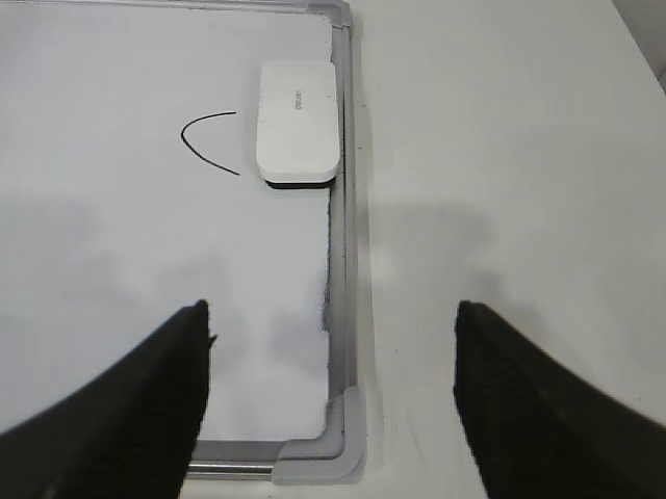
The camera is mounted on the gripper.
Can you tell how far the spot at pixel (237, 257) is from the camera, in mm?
Roughly 349 mm
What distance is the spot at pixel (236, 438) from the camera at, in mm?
Roughly 279 mm
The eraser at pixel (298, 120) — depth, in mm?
Roughly 384 mm
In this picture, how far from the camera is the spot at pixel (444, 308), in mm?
Roughly 343 mm
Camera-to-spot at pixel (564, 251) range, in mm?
Roughly 373 mm
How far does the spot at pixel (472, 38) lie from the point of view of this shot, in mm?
Roughly 518 mm
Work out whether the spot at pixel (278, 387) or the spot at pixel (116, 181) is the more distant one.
The spot at pixel (116, 181)
